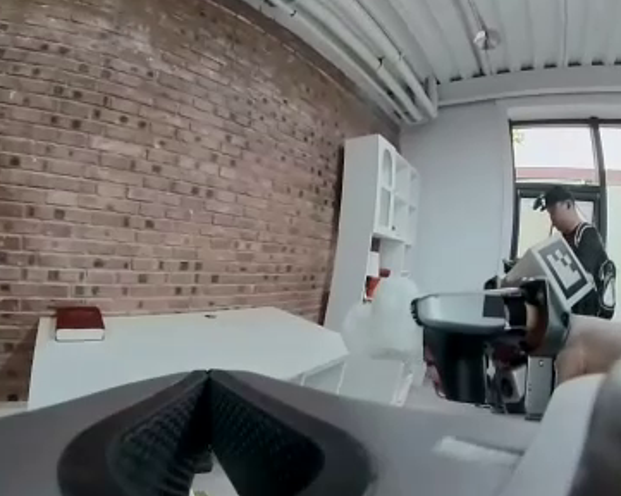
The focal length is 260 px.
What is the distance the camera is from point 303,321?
4.577ft

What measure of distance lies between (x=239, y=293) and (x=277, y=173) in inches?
28.85

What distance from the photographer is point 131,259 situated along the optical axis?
868 mm

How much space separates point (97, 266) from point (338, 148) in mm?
1831

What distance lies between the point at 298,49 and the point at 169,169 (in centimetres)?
137.8

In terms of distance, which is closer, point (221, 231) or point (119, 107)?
point (119, 107)

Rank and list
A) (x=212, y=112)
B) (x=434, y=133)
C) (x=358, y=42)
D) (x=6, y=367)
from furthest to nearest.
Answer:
(x=434, y=133)
(x=358, y=42)
(x=212, y=112)
(x=6, y=367)

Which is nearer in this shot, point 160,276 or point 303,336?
point 160,276

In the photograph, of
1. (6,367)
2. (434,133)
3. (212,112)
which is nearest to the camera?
(6,367)

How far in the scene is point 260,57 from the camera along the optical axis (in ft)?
4.41

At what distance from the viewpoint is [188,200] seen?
105.7 centimetres

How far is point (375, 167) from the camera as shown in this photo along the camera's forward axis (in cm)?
182.9

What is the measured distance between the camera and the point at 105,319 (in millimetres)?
770

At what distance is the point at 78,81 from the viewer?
606 mm

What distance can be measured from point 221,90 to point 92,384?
4.469 feet

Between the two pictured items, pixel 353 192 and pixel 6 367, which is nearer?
pixel 6 367

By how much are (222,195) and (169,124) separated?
42.3 cm

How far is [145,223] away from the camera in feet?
2.96

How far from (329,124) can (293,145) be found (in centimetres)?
49.2

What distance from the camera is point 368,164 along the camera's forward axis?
185.8 cm

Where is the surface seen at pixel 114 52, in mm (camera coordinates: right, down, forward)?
(-724, -838, 699)

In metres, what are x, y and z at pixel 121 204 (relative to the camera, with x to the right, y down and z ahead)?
(-0.719, -0.179, 0.813)

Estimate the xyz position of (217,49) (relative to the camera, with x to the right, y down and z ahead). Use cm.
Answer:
(-40.2, -105.5, 110.4)
